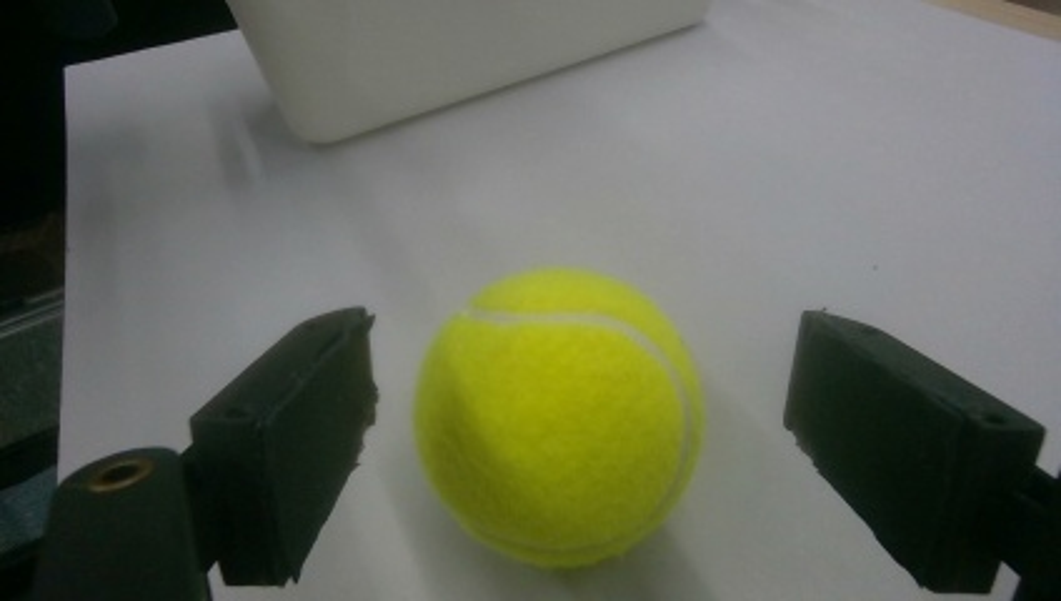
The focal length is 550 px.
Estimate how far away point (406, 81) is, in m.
0.267
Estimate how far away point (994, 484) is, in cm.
6.2
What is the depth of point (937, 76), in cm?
28.7
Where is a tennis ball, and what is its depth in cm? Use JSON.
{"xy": [559, 419], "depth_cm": 9.8}
